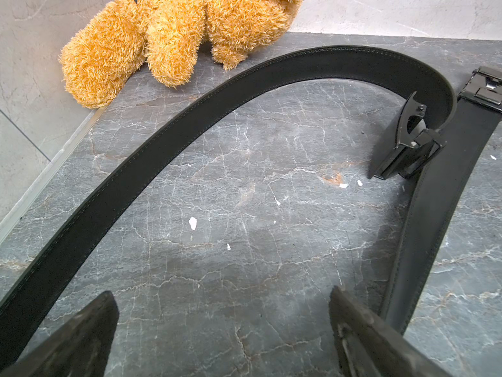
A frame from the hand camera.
Hit the arched belt seen at (148,161) sideways toward the nearest side edge of the frame. Which way is that, right or left? left
Suppose a half-photo thumbnail must exclude the arched belt seen at (148,161). Which half, left or right, should it show? right
If the straight belt seen at (437,218) were slid sideways to the farther side edge of the photo, which edge would it reach, right or left? left
With x growing to the right, is centre_x minus the straight belt seen at (437,218)'s x greater than zero? no
